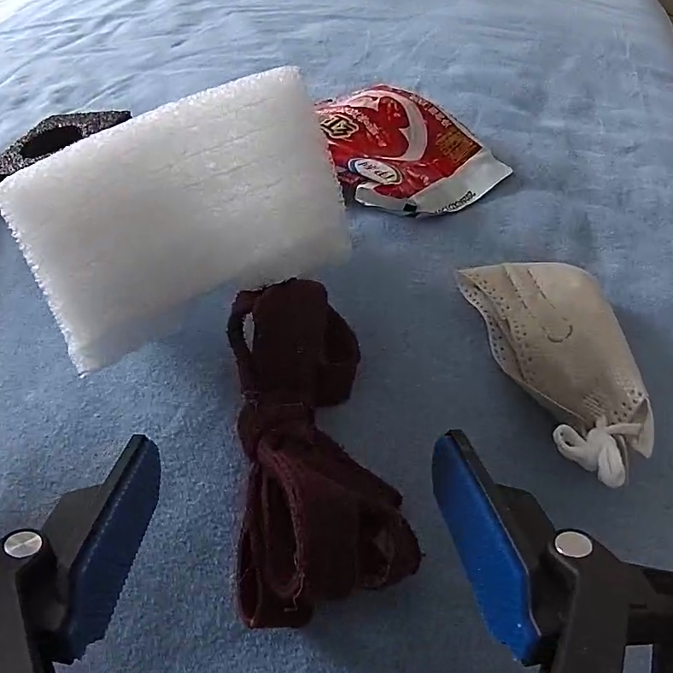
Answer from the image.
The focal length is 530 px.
Query: If the arm picks up objects in order from the left of the image to the right, which does it grab first, the red wrapper near x=406, y=146 or the dark red strap near x=295, y=385?
A: the red wrapper
B: the dark red strap
Result: B
Query: Which of the used face mask near x=559, y=334 or the red wrapper near x=406, y=146 would a right-to-left scan of the image pass over second?
A: the used face mask
B: the red wrapper
Result: B
Query: Suppose the picture is shown in a mirror. Does the white foam block near x=175, y=206 then appear on the right?
A: yes
B: no
Result: A
Query: Which of the white foam block near x=175, y=206 or the used face mask near x=559, y=334 would a right-to-left scan of the image pass over first?
A: the used face mask
B: the white foam block
Result: A
Query: Leaving out the nearer of the red wrapper near x=406, y=146 and the used face mask near x=559, y=334 to the camera, is the used face mask near x=559, y=334 the one left?
A: no
B: yes
Result: A
